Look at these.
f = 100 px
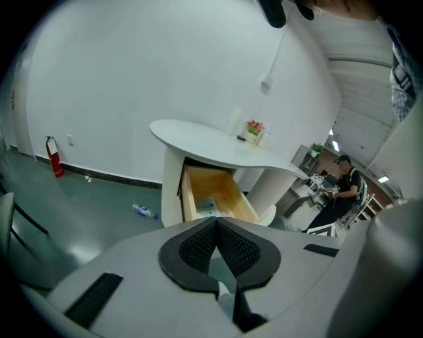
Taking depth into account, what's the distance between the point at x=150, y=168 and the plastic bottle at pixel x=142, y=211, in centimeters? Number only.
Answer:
38
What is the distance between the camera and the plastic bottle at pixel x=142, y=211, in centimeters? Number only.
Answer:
68
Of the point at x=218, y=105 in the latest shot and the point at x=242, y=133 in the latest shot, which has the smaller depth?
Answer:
point at x=218, y=105 in the latest shot
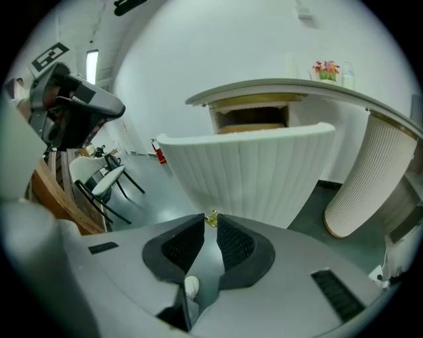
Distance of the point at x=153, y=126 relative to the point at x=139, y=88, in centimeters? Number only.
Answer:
69
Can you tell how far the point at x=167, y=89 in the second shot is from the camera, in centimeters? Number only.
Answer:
90
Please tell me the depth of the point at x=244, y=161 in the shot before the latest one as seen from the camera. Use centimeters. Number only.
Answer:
32
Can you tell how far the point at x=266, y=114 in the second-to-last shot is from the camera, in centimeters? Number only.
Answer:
79
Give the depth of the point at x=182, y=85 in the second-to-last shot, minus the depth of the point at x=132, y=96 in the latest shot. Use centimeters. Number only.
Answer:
-77
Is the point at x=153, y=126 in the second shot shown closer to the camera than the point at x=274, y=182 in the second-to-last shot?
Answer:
no
